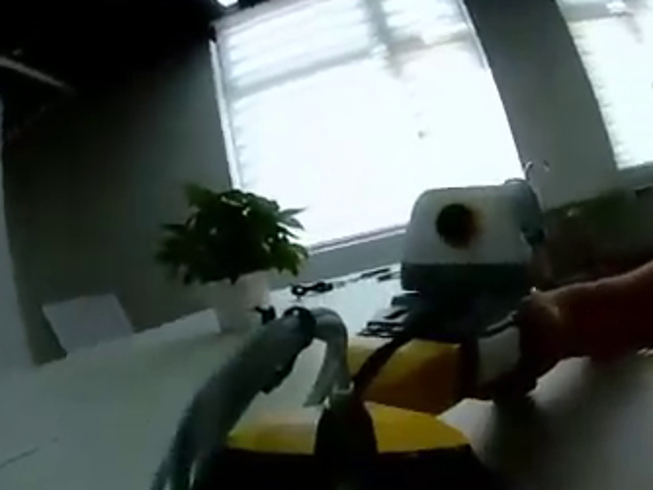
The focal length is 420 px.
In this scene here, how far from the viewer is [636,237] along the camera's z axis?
6.647ft

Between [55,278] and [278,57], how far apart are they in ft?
9.01

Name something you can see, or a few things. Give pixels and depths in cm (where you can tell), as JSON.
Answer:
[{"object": "potted plant", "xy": [229, 241], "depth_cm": 97.9}, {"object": "white desk", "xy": [4, 477]}]

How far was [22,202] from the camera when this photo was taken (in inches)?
132.38

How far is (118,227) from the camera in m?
3.01

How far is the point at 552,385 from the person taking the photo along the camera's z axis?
27.8 cm

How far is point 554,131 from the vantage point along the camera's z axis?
220.6cm

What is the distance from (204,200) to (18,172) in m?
3.78

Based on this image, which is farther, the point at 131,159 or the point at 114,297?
the point at 131,159

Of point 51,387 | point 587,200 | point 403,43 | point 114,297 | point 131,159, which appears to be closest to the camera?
point 51,387

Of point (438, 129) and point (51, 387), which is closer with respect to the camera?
point (51, 387)

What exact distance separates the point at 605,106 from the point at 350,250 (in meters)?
1.93

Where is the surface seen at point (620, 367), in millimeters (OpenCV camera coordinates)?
(228, 101, 254)

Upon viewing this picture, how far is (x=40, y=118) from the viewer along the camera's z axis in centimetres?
329.4

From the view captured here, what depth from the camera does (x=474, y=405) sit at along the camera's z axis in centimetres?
29.4

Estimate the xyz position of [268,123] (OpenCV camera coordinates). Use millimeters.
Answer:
(-396, -820, 2721)

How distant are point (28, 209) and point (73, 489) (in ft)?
13.67

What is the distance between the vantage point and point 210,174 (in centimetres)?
279.8
